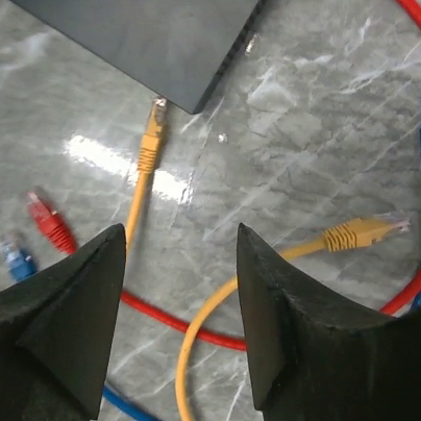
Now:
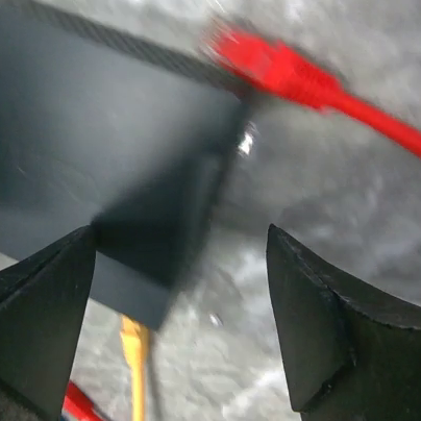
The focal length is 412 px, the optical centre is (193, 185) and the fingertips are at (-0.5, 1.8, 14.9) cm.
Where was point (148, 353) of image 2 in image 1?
[154, 170]
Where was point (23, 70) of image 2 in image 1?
out of view
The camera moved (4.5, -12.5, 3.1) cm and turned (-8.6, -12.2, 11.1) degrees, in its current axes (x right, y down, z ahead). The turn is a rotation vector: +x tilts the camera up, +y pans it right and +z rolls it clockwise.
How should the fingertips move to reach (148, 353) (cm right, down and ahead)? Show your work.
Same point in image 1: (154, 170)
Lens distortion: small
Without the rotation = (154, 170) rotated by (8.6, 12.2, -11.1) degrees = (233, 107)
Shift in y = 107 - 353 = -246 px
Pixels from centre = 107 - 185 = -78 px
Depth = (focal length * move down - pixels from centre * move ahead) / shift = (412 * (-12.5) - (-78) * 3.1) / (-246) = (-5150 - (-241.8)) / (-246) = -4908.2 / (-246) = 20.0 cm
Right of the camera = (x - centre x) * depth / focal length = (148 - 193) * 20.0 / 412 = -2.2 cm
Down from the camera = (y - centre y) * depth / focal length = (353 - 185) * 20.0 / 412 = 8.2 cm
From the fingertips = (right, down, depth) - fingertips = (-2.2, 8.2, 20.0) - (-0.5, 1.8, 14.9) = (-1.7, 6.4, 5.1) cm
Would the fingertips close on that exact spot? no
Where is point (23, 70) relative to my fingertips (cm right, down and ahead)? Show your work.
Same point in image 1: out of view, so can't triangulate
Estimated depth: about 13.3 cm
Right of the camera = (x - centre x) * depth / focal length = (23 - 193) * 13.3 / 412 = -5.5 cm
Down from the camera = (y - centre y) * depth / focal length = (70 - 185) * 13.3 / 412 = -3.7 cm
From the fingertips = (right, down, depth) - fingertips = (-5.5, -3.7, 13.3) - (-0.5, 1.8, 14.9) = (-5.0, -5.5, -1.6) cm
Would the fingertips close on that exact spot? no
